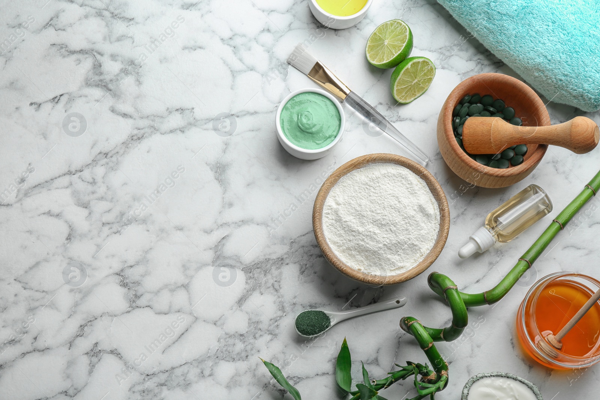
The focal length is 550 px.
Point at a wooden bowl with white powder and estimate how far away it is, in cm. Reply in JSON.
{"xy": [381, 219], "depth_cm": 51.3}
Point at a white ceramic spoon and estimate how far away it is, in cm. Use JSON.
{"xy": [356, 312], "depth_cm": 55.7}
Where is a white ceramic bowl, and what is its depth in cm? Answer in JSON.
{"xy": [299, 149], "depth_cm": 53.6}
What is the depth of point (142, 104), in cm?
57.9
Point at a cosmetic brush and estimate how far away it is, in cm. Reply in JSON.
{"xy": [348, 97], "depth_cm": 57.7}
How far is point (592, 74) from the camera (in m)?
0.55
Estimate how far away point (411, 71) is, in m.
0.56
